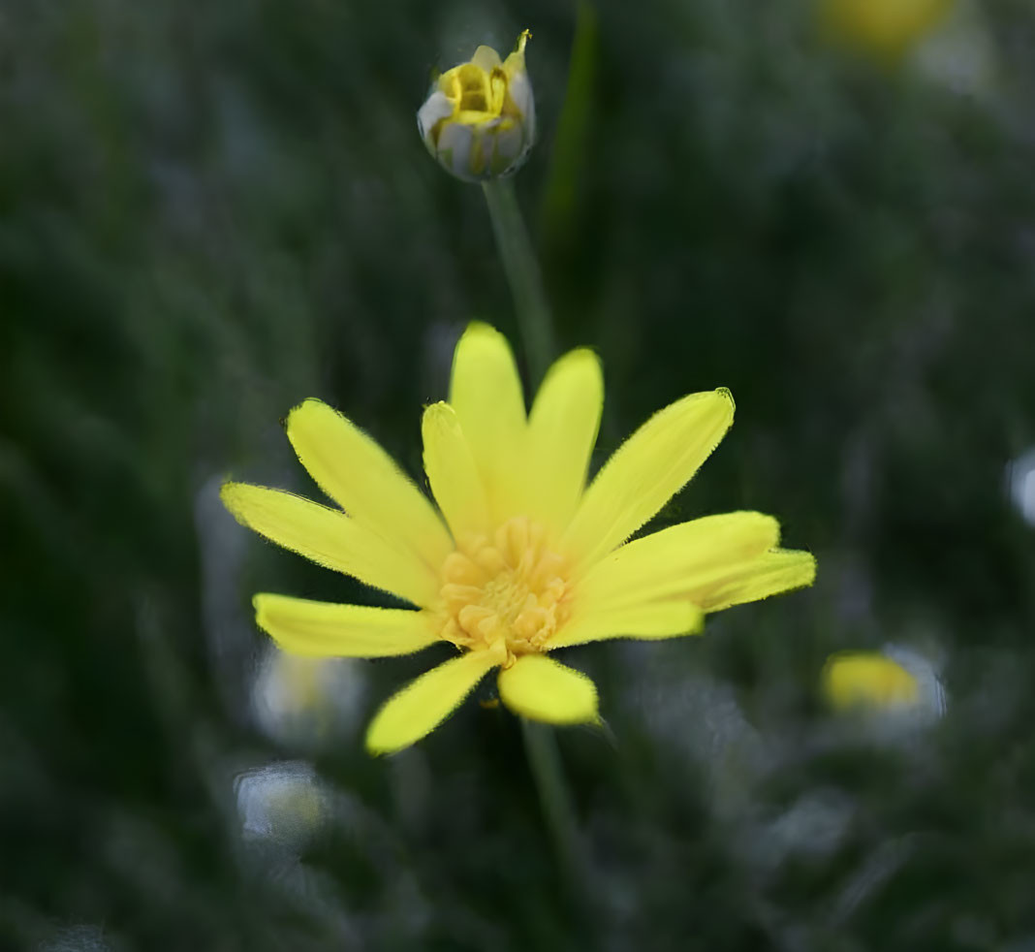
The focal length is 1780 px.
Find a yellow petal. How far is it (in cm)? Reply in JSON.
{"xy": [329, 541], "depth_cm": 10.1}
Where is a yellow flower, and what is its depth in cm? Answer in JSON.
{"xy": [508, 540], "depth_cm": 11.1}
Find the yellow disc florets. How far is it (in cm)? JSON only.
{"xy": [504, 591], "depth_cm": 10.6}
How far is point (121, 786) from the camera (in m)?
0.14
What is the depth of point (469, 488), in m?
0.11
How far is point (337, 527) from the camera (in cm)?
10.2
